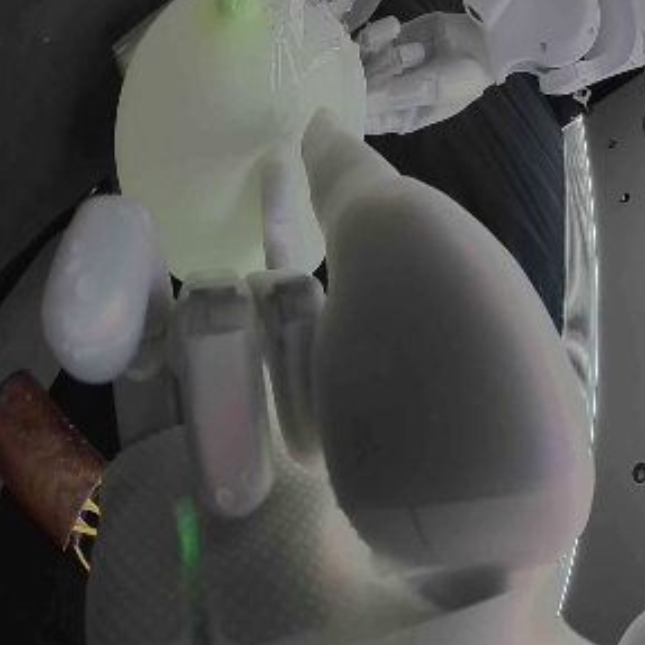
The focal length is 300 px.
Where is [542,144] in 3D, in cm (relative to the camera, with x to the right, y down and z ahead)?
(130.6, -78.4, 134.1)

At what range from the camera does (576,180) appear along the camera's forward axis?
133.0cm

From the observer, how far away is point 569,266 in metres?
1.203

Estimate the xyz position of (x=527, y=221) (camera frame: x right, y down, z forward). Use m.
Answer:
(0.948, -0.339, 1.162)

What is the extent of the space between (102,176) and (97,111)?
5.2cm

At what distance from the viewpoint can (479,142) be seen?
3.589ft

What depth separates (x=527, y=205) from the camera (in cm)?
117.7

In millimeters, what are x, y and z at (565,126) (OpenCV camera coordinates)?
(1789, -1064, 1549)

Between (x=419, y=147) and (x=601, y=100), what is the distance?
5.916 feet

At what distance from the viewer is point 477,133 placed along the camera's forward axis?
1094mm

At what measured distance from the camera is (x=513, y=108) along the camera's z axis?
126.0 centimetres

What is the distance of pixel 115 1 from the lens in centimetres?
9.3

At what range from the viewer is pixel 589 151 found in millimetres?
1293

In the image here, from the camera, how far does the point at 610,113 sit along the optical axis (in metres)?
1.207
